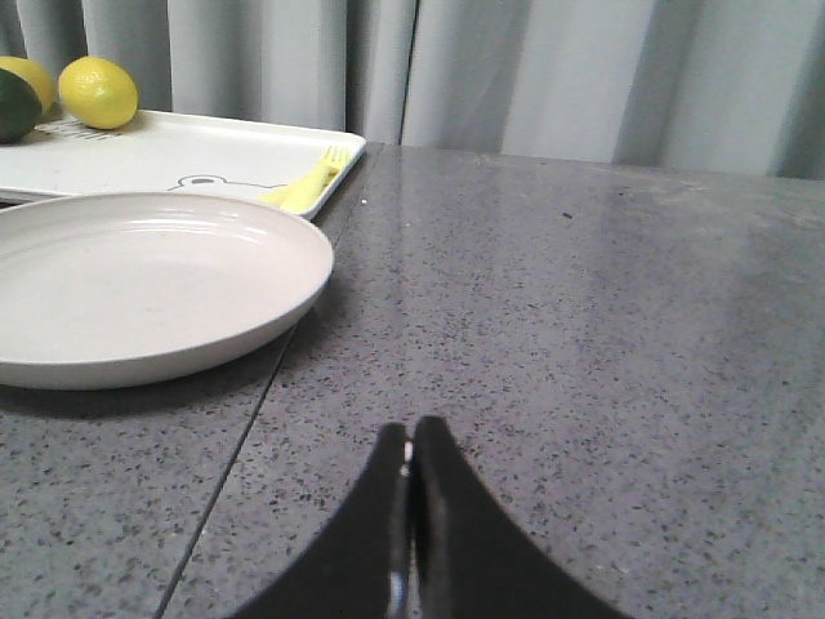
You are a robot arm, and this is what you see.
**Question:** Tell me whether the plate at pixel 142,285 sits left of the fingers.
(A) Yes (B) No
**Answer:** A

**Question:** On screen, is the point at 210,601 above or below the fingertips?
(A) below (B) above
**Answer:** A

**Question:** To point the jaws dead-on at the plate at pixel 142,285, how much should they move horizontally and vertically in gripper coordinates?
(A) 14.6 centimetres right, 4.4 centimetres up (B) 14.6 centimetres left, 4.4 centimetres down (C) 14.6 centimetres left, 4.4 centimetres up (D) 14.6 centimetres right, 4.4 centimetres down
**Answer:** B

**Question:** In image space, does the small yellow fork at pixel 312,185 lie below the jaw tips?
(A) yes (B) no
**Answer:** B

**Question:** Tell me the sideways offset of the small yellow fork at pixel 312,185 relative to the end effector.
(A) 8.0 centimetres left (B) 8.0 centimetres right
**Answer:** A

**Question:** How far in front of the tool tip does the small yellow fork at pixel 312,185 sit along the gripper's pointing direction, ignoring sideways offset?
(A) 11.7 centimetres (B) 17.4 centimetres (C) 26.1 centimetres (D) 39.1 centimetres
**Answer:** D

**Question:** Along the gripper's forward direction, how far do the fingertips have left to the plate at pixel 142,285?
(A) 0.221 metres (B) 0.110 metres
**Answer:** A

